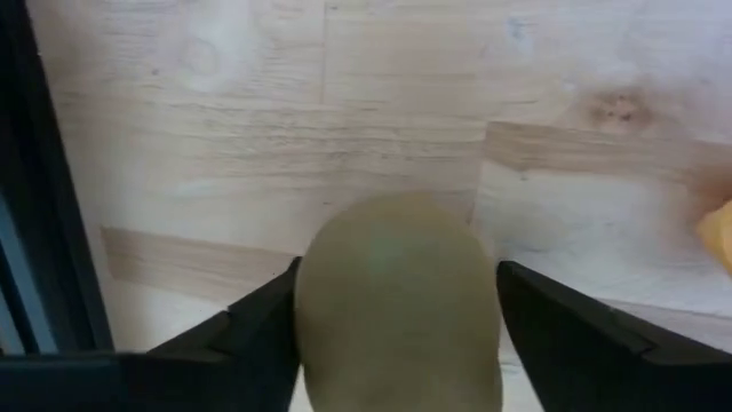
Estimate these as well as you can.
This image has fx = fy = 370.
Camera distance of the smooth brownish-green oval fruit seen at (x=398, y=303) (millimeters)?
Approximately 87 millimeters.
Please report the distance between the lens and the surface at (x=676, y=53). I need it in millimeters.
That's 84 millimeters.
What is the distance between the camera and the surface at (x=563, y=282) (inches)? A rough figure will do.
Depth: 4 inches.
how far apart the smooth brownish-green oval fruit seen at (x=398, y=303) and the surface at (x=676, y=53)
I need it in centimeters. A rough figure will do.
Somewhere around 9 centimeters.
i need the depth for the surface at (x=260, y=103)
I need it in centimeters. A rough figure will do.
It's about 11 centimeters away.
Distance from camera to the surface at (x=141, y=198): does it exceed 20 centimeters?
No
